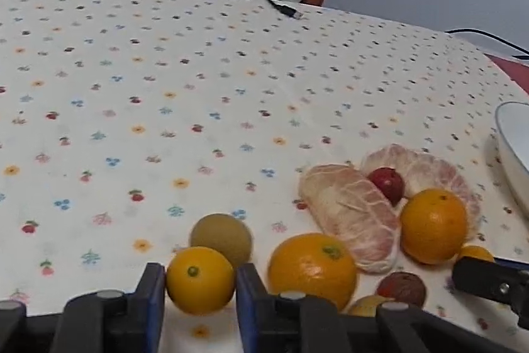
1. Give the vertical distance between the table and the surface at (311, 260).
3.1cm.
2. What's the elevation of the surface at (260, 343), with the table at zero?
7.3cm.
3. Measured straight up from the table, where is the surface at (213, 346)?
0.0cm.
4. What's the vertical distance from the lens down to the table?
16.5cm.
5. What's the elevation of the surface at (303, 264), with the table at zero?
2.9cm.
